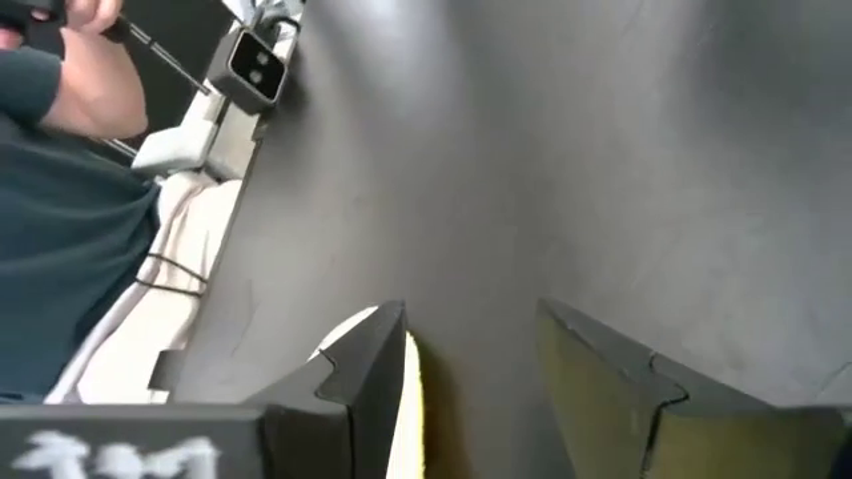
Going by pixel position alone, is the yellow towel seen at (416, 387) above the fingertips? no
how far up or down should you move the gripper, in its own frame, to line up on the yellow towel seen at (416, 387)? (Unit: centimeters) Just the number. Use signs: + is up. -5.7
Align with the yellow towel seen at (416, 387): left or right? left
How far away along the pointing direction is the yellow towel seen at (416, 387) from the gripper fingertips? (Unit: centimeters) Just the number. 4.2
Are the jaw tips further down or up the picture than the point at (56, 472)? up
